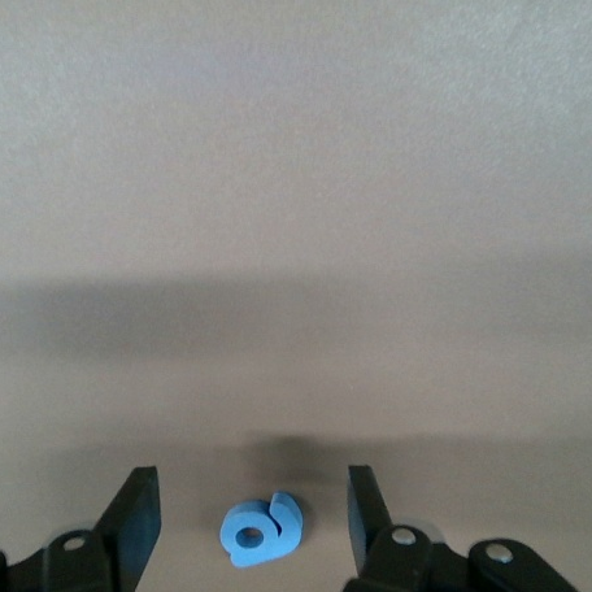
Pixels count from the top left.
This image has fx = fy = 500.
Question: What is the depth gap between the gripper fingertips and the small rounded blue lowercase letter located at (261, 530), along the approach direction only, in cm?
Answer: About 3.0 cm

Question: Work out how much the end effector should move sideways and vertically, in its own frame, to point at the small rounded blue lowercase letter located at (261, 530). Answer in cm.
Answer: Right 0.2 cm, then down 3.3 cm

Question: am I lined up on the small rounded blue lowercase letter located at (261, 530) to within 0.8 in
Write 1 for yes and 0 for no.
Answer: 0

